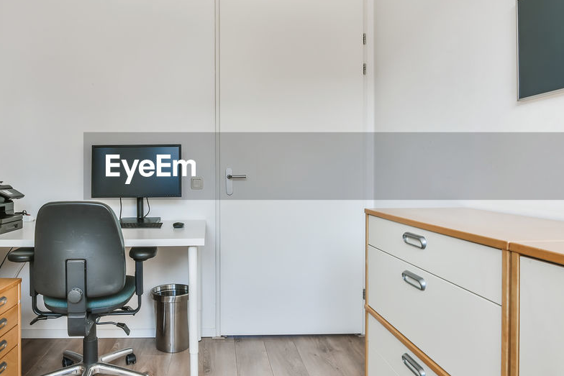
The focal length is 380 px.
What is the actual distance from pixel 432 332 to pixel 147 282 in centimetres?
194

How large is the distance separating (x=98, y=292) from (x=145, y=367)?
29.1 inches

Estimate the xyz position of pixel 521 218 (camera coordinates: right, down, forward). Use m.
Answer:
(0.81, 0.10, 1.47)

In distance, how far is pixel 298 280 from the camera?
276cm

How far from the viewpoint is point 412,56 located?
228 cm

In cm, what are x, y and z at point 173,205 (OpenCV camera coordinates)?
(-79, 12, 259)

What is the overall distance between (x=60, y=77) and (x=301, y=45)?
1.72 metres

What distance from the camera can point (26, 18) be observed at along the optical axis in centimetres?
230

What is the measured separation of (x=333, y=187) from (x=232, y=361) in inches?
52.5

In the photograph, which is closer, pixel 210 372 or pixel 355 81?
pixel 210 372

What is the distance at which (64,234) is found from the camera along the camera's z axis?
164 centimetres

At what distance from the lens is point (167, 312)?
237 centimetres

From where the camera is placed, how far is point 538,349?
0.93m

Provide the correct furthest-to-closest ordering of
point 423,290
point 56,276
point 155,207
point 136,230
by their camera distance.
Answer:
point 155,207 > point 136,230 > point 56,276 > point 423,290

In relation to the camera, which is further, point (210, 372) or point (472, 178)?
point (210, 372)

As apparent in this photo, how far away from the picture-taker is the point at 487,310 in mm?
1053

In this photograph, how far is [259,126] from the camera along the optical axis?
8.68 ft

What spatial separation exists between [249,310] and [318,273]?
55 cm

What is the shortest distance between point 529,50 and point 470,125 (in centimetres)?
40

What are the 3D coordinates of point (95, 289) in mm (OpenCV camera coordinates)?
(-902, 485, 1704)

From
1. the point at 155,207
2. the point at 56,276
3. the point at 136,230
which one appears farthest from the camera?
the point at 155,207

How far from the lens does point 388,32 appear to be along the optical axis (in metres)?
2.57

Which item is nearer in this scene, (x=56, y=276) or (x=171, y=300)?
(x=56, y=276)
